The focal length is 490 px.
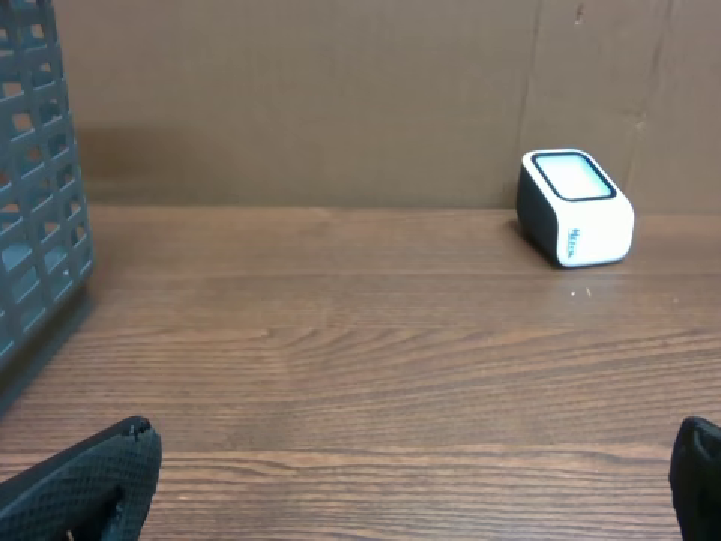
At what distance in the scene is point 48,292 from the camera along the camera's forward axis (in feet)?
1.17

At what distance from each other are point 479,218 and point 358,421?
0.35m

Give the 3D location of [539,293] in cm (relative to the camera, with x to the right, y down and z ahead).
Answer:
(16.8, 2.2, 44.3)

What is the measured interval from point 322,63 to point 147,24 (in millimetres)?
191

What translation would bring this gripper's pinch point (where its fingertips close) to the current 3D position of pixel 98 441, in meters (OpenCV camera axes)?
(-0.051, -0.006, -0.012)

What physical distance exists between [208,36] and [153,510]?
1.580ft

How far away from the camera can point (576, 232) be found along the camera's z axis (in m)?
0.46

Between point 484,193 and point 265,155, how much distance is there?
0.28 m

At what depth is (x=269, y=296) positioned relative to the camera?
0.45m

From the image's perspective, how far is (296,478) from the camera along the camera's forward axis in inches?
11.16

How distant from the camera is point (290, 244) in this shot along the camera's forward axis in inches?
21.16

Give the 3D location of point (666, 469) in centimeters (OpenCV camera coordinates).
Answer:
(5.5, 3.6, 8.3)

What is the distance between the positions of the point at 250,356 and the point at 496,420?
0.19 meters

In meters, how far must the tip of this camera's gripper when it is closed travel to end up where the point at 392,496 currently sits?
0.20

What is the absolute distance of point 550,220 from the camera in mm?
475

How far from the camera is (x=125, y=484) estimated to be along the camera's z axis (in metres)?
0.09

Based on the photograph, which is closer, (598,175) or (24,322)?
(24,322)

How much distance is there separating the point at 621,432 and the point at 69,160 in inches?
17.14

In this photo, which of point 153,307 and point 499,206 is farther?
point 499,206

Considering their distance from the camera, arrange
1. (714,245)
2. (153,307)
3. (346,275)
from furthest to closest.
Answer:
(714,245)
(346,275)
(153,307)

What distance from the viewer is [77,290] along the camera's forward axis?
42.4 centimetres

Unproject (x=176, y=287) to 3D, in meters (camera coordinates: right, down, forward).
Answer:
(-0.167, 0.016, 0.465)

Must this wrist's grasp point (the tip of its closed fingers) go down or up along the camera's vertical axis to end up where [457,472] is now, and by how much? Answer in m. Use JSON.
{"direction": "down", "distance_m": 0.085}

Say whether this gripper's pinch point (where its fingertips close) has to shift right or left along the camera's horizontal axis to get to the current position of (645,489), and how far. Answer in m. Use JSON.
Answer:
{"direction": "right", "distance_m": 0.156}

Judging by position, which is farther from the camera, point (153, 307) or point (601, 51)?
point (601, 51)

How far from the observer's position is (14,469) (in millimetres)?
298

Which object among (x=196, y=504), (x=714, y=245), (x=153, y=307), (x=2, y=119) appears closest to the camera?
(x=196, y=504)
